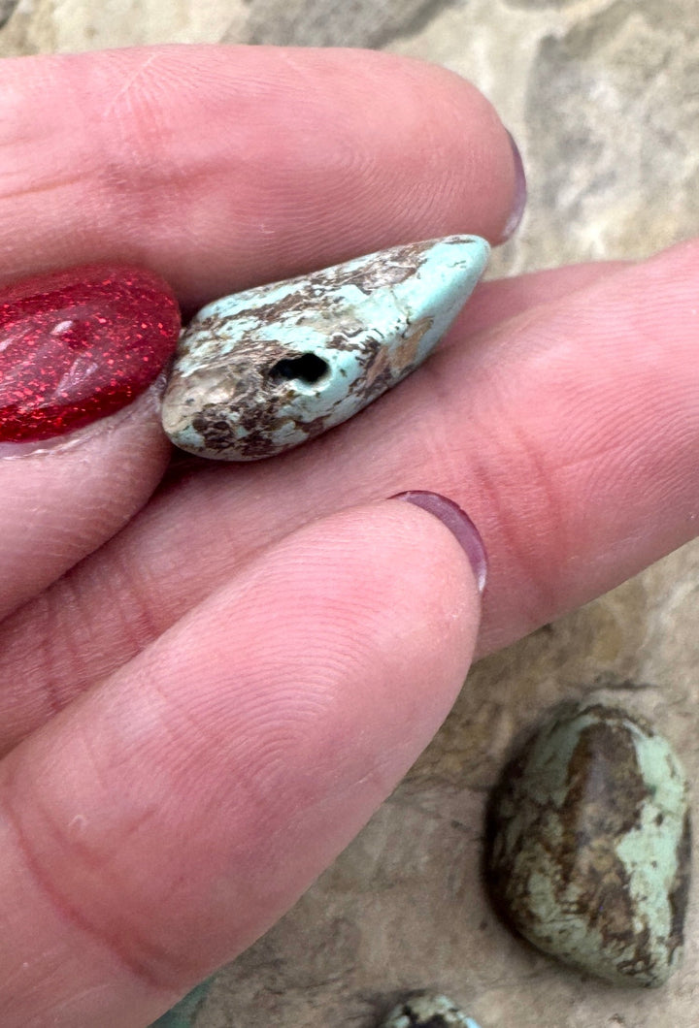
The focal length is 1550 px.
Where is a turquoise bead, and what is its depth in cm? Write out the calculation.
Location: (314, 346)
Edges: (166, 427), (487, 254)
Size in pixels = sqrt((487 - 166)**2 + (427 - 254)**2) = 365 px
Physical size ~ 2.4 cm
Depth = focal length * physical size / size in pixels = 1550 * 2.4 / 365 = 10.2 cm
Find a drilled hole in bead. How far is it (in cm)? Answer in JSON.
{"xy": [300, 369], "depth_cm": 10.2}
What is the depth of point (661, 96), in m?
0.134
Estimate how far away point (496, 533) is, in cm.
10.4
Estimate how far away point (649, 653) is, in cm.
12.6
